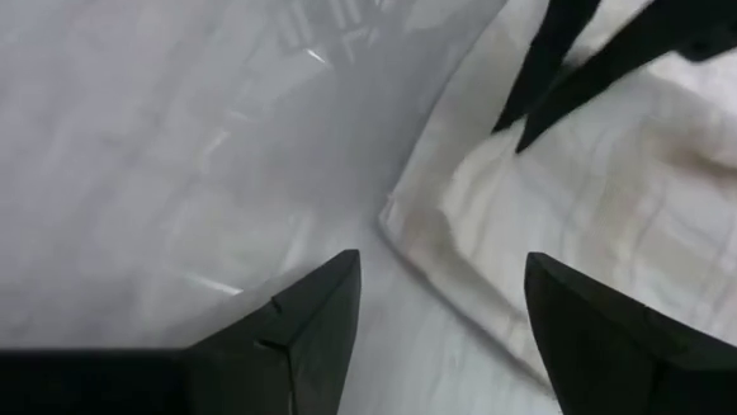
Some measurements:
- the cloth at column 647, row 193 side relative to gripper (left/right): Right
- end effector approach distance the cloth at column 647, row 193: 8.2 cm
